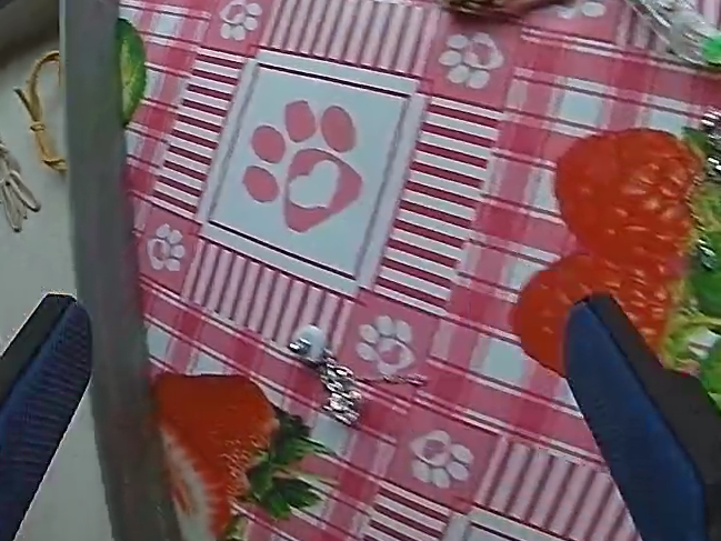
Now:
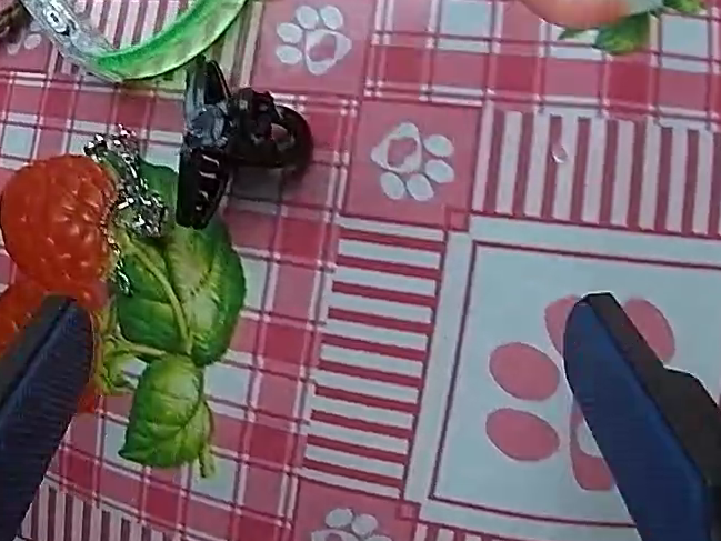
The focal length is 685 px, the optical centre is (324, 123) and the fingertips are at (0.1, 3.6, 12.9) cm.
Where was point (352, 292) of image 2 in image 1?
out of view
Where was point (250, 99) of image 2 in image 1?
out of view
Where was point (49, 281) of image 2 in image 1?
[613, 253]
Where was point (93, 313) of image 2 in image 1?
[667, 286]
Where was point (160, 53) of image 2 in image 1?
out of view
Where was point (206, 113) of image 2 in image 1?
out of view
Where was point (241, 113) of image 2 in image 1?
out of view
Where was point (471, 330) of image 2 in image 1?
out of view
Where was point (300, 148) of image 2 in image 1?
out of view
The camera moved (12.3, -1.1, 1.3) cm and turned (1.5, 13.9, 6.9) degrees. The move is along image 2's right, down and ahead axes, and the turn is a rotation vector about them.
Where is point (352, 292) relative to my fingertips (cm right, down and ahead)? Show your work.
Match in image 1: out of view, so can't triangulate
Depth by eye ≈ 15.9 cm
Right of the camera = (x - centre x) · depth / focal length = (352 - 324) · 15.9 / 685 = 0.6 cm
Down from the camera = (y - centre y) · depth / focal length = (292 - 123) · 15.9 / 685 = 3.9 cm
Offset = (right, down, depth) - fingertips = (0.6, 3.9, 15.9) - (0.1, 3.6, 12.9) = (0.5, 0.3, 3.0) cm
Between the fingers? no
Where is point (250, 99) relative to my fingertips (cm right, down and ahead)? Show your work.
Match in image 1: out of view, so can't triangulate
Depth by eye ≈ 15.6 cm
Right of the camera = (x - centre x) · depth / focal length = (250 - 324) · 15.6 / 685 = -1.7 cm
Down from the camera = (y - centre y) · depth / focal length = (99 - 123) · 15.6 / 685 = -0.5 cm
Offset = (right, down, depth) - fingertips = (-1.7, -0.5, 15.6) - (0.1, 3.6, 12.9) = (-1.8, -4.1, 2.7) cm
Between the fingers? no
